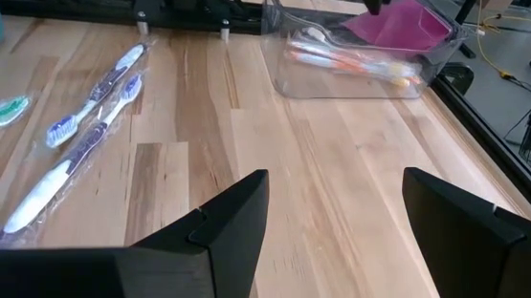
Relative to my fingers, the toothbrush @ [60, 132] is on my left.
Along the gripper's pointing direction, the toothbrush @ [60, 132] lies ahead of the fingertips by 147 mm.
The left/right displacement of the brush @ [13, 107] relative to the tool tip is 272 mm to the left.
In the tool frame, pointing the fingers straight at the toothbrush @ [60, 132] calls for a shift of 226 mm to the left and 41 mm down.
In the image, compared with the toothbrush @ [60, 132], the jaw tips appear lower.
